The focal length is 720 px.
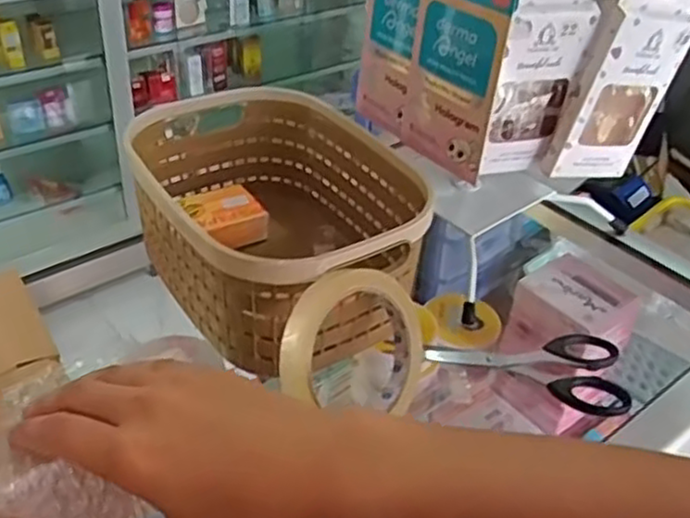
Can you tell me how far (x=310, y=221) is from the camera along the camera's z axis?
24.95 inches

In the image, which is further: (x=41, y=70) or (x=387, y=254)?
(x=41, y=70)

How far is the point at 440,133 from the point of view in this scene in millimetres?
498

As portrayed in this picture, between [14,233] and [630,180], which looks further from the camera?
[14,233]

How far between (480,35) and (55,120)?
1715mm

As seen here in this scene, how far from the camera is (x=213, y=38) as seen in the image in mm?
1983

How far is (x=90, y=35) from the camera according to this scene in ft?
6.674

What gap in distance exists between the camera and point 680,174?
1.183 meters

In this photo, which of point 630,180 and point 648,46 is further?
point 630,180

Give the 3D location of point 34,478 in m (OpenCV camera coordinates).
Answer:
(-0.136, 0.096, 0.321)

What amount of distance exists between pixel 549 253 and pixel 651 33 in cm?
39.4

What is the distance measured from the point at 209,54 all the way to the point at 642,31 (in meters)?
1.653

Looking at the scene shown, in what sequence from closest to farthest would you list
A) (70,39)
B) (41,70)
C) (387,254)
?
1. (387,254)
2. (41,70)
3. (70,39)

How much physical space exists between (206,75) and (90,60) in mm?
304

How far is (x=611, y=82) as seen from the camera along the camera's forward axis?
46.6 cm

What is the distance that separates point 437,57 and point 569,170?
0.395ft

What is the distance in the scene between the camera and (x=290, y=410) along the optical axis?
0.981ft

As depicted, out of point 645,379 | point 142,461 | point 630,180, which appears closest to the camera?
point 142,461

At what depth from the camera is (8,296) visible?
46.8 centimetres

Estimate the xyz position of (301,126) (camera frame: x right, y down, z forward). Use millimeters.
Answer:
(-35, -106, 572)

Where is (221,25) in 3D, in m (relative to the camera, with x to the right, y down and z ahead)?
(-0.344, -0.651, 1.982)

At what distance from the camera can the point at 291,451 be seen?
29.0cm

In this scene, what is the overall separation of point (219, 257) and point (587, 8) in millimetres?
275
